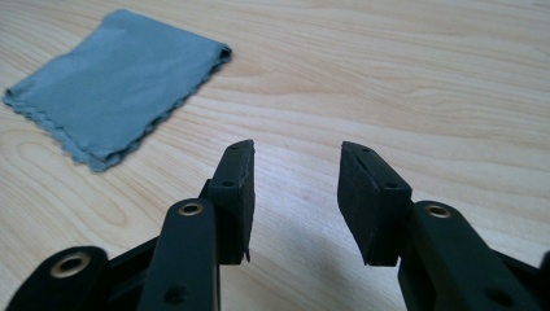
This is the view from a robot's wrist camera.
Tell me the distance from the viewpoint to the cloth at x=118, y=84. Answer in cm. No need to be exact. Reply in plain English.
Answer:
The distance from the camera to the cloth at x=118, y=84 is 20 cm.
Tell me the distance from the viewpoint to point x=177, y=118. Answer in cm. No need to be exact. Reply in plain English.
Answer:
The distance from the camera to point x=177, y=118 is 18 cm.
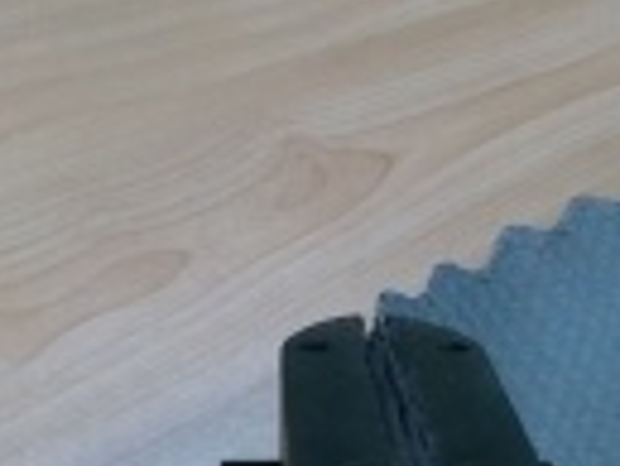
Tell me the distance from the viewpoint to point x=36, y=300. Answer in cm. No need to be exact. Reply in plain English.
Answer:
The distance from the camera to point x=36, y=300 is 22 cm.
Tell me the distance from the viewpoint to point x=228, y=136. Answer in cm. No need to be exact. Reply in plain English.
Answer:
The distance from the camera to point x=228, y=136 is 27 cm.
